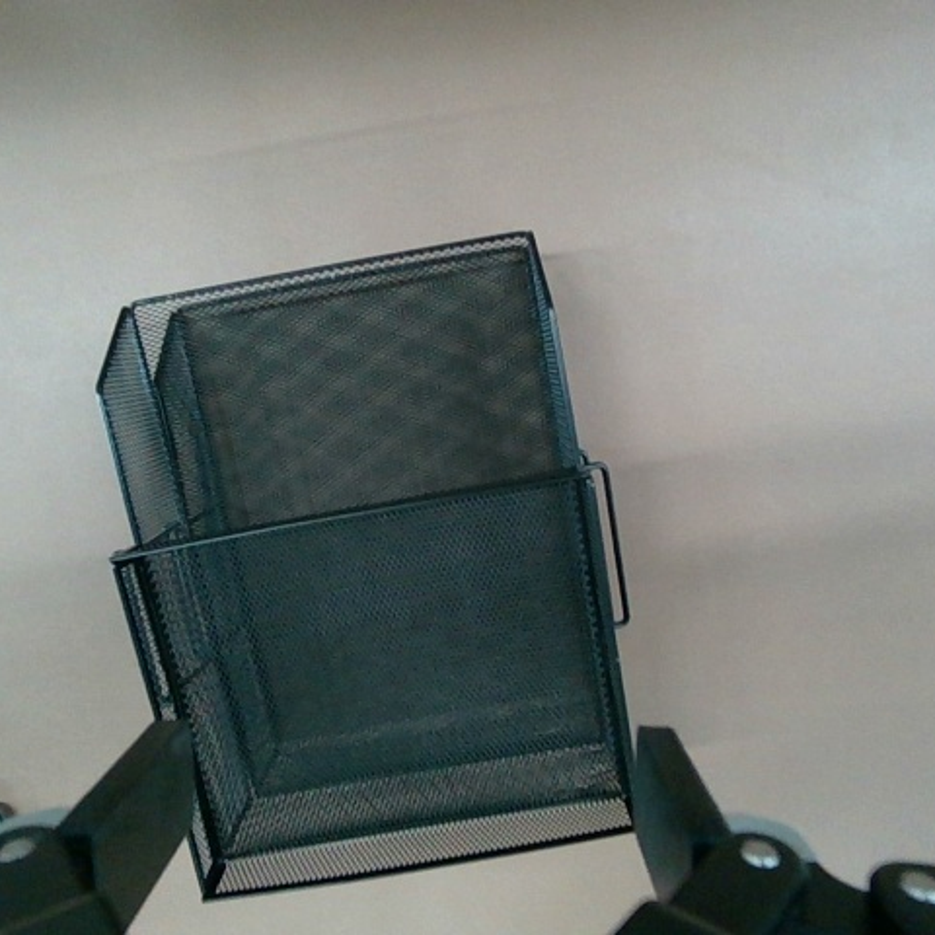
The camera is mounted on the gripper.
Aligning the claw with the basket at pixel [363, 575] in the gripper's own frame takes 6 centimeters to the left and 6 centimeters down.
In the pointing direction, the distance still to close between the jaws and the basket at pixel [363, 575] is 37 centimeters.
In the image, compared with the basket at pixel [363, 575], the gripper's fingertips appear lower.
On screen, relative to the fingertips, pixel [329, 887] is lower.
